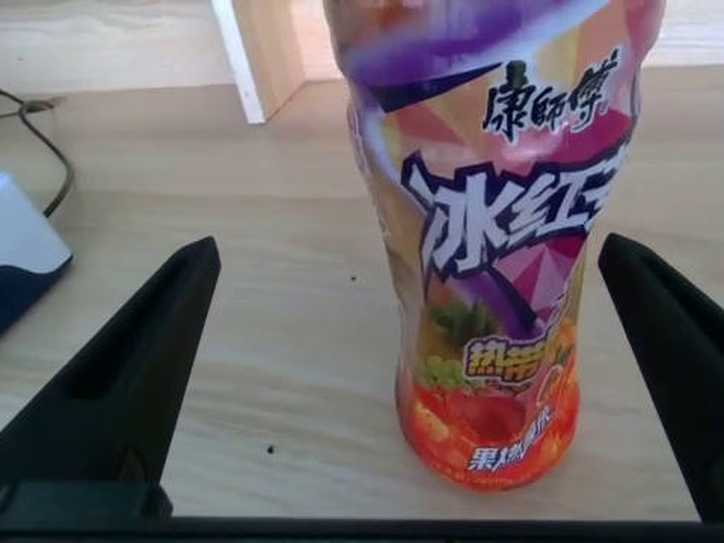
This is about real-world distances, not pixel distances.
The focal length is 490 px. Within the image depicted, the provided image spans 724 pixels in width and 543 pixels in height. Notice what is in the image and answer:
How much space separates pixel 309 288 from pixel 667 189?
22.0 centimetres

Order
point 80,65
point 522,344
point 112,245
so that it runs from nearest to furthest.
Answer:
point 522,344, point 112,245, point 80,65

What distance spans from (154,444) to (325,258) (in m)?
0.209

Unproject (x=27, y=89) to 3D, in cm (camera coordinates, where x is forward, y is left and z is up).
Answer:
(66.3, 43.7, 23.8)

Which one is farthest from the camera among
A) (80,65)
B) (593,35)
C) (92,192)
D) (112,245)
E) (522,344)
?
(80,65)

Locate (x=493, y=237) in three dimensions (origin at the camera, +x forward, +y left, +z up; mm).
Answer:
(94, -25, 6)

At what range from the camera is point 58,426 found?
0.071 m

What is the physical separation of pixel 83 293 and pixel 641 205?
0.334 meters

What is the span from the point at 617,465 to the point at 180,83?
58.0 cm

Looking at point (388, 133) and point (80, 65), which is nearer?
point (388, 133)

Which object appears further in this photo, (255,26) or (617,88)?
(255,26)

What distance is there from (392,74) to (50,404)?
7.2 centimetres

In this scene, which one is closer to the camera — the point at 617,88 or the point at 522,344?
the point at 617,88

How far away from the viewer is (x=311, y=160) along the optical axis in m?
0.386

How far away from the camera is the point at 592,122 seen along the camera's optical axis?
0.080m

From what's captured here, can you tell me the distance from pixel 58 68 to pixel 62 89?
28 millimetres

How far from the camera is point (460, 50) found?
2.76 inches

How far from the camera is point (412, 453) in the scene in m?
0.188

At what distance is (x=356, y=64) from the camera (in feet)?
0.266

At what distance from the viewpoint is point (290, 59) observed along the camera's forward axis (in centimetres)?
49.2

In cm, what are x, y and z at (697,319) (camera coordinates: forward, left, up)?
(8.9, -6.2, -0.9)

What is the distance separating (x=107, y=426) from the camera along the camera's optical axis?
0.072 m

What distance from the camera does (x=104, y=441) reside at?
0.070 m
